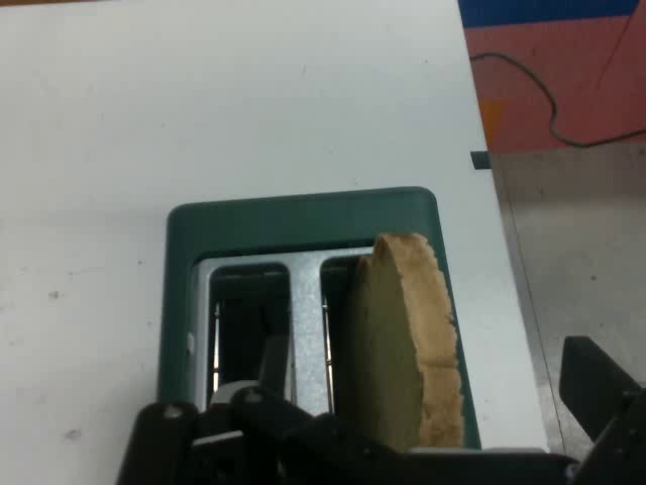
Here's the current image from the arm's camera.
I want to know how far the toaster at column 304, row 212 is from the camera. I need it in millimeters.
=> About 281 mm from the camera.
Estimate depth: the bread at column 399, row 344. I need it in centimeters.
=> Close to 21.3 cm.
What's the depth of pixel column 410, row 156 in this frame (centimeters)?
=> 49.4 cm or so.
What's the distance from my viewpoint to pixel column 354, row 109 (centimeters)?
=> Estimated at 52.0 cm.
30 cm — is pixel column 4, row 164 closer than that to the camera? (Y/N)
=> N
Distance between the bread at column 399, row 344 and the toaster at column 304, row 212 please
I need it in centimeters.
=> Roughly 9.1 cm.
